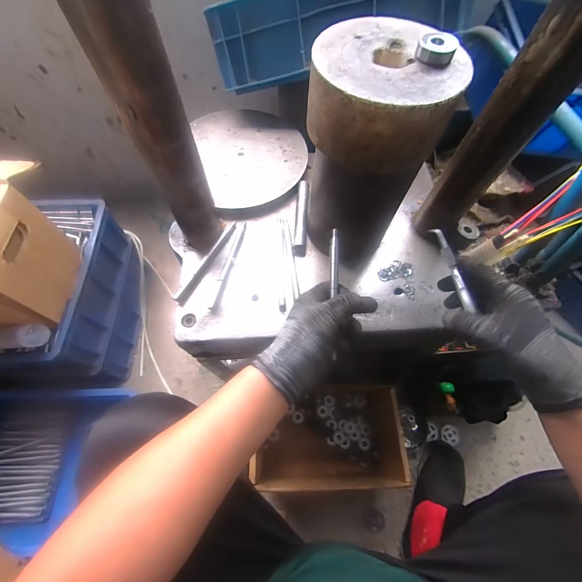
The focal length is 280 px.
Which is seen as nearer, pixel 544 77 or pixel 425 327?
pixel 544 77

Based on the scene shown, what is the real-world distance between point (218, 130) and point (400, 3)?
1.183ft

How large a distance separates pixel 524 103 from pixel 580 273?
771mm

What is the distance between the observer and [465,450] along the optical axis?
28.36 inches

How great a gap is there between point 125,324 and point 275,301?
1.864 feet

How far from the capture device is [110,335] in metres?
0.709

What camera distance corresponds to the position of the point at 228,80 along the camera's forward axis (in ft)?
1.679

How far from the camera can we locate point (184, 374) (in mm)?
786

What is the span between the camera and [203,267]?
17.00 inches

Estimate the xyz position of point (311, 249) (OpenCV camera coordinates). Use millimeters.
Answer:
(35, -69, 465)

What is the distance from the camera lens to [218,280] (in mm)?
425

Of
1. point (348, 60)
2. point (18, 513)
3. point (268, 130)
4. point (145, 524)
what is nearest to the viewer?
point (145, 524)

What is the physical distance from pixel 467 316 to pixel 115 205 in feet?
4.100

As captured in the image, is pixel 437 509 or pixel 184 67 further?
pixel 184 67

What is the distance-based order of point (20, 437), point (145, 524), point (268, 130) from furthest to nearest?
1. point (20, 437)
2. point (268, 130)
3. point (145, 524)

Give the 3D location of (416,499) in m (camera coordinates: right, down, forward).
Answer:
(0.298, 0.499, 0.663)

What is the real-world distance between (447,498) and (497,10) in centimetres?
104.8

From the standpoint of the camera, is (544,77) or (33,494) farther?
(33,494)

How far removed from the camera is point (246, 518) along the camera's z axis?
14.59 inches

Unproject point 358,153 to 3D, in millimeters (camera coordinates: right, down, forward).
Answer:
(67, -136, 275)

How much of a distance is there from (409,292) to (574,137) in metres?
0.355

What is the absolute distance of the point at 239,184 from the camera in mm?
495

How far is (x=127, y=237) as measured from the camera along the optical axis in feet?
2.574
